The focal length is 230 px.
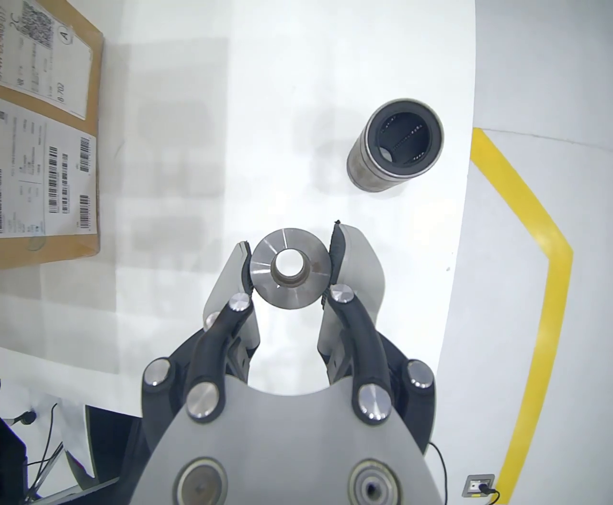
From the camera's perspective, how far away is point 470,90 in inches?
7.81

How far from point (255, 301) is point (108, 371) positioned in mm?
196

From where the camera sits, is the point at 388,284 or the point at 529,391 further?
the point at 529,391

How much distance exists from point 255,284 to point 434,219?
7.34 inches

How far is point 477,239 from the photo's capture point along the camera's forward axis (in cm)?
78.8

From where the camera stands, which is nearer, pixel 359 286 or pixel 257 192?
pixel 359 286

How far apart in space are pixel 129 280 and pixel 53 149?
0.444 feet

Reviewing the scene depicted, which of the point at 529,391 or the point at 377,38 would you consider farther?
the point at 529,391

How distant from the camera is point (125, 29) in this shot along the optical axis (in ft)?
0.699

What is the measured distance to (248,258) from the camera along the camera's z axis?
115 millimetres

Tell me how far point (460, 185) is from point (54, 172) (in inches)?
14.22

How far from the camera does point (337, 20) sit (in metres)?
0.201

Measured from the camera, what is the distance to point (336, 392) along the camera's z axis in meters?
0.061

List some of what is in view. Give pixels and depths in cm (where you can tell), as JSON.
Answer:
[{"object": "round metal flanged bushing", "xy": [290, 274]}, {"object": "black-and-steel cylindrical bearing", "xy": [395, 143], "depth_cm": 18.9}]

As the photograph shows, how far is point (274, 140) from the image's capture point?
0.216 meters

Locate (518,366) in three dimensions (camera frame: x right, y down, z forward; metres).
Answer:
(0.862, 0.484, 0.807)

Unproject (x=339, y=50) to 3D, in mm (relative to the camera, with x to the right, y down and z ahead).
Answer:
(38, -179, 204)

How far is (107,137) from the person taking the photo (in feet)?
0.736
